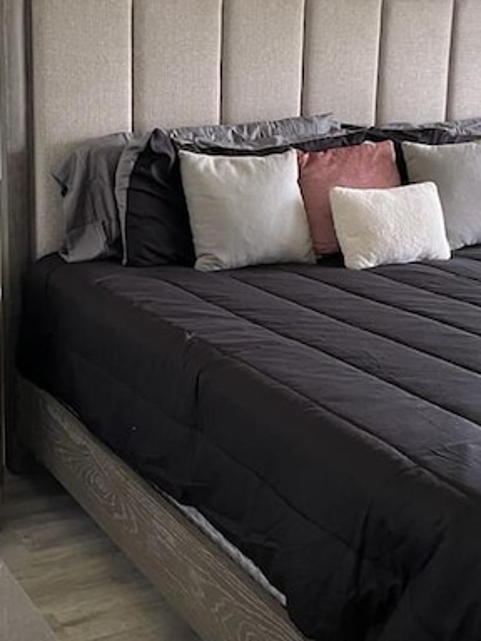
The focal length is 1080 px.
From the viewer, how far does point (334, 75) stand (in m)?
3.45

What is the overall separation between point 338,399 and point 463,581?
1.67 ft

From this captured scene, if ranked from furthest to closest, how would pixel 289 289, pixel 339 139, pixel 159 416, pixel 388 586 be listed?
1. pixel 339 139
2. pixel 289 289
3. pixel 159 416
4. pixel 388 586

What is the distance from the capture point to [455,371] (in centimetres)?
212

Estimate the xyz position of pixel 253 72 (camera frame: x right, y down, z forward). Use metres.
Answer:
(0.04, -0.76, 3.29)

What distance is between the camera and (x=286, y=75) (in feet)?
11.0

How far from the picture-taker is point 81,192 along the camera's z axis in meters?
2.95

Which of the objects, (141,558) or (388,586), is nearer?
(388,586)

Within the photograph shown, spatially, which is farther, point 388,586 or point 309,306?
point 309,306

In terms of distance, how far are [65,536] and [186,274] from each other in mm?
736

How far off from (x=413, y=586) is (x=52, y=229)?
1.78 m

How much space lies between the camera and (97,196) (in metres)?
2.94

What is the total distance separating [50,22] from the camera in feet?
9.46

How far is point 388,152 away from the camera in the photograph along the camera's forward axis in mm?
3220

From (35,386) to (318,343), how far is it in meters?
1.00

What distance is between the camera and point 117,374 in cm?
247

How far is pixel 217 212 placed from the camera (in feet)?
9.43

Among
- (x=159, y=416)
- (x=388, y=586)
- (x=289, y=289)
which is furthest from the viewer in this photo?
(x=289, y=289)

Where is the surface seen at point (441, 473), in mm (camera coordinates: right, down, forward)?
(298, 225, 1650)

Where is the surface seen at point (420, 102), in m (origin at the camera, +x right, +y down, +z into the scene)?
(0.61, -0.74, 3.68)

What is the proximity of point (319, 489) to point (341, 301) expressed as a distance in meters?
0.90

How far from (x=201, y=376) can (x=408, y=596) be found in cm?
72

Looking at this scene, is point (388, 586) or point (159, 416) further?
point (159, 416)
